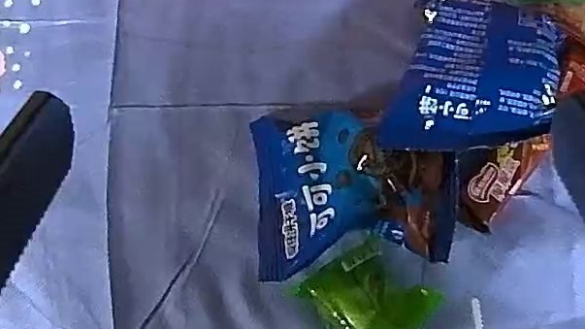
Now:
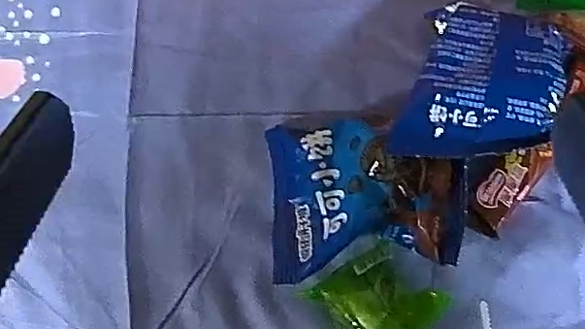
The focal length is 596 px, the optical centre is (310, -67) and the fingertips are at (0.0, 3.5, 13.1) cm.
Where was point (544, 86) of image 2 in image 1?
[537, 78]
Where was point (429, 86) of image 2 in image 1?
[419, 77]
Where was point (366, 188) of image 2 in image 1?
[355, 182]
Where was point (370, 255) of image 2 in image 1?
[358, 251]
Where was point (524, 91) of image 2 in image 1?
[516, 83]
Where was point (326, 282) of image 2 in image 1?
[313, 279]
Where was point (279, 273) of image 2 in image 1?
[265, 270]
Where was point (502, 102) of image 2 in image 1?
[493, 94]
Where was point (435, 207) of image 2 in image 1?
[425, 202]
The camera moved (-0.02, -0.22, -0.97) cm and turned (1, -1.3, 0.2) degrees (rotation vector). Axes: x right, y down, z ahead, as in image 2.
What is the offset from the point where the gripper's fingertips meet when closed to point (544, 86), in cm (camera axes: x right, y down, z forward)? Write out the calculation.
Same point in image 1: (537, 78)
Lens distortion: too large to triangulate
Estimated depth ~ 27.6 cm
Right of the camera ~ 11.8 cm
Down from the camera ~ 7.7 cm
From the fingertips = (right, down, depth) - fingertips = (11.8, 7.7, 27.6) - (0.0, 3.5, 13.1) = (11.8, 4.2, 14.5) cm
Between the fingers? no
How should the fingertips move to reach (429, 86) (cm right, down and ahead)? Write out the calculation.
Same point in image 1: (419, 77)
Lens distortion: small
Without the rotation = (419, 77) rotated by (-1, 1.3, -0.2) degrees = (434, 88)
Shift in x = 434 - 429 = 5 px, too small to triangulate
Estimated depth ~ 28.9 cm
Right of the camera ~ 6.0 cm
Down from the camera ~ 7.7 cm
From the fingertips = (right, down, depth) - fingertips = (6.0, 7.7, 28.9) - (0.0, 3.5, 13.1) = (6.0, 4.2, 15.8) cm
Between the fingers? no
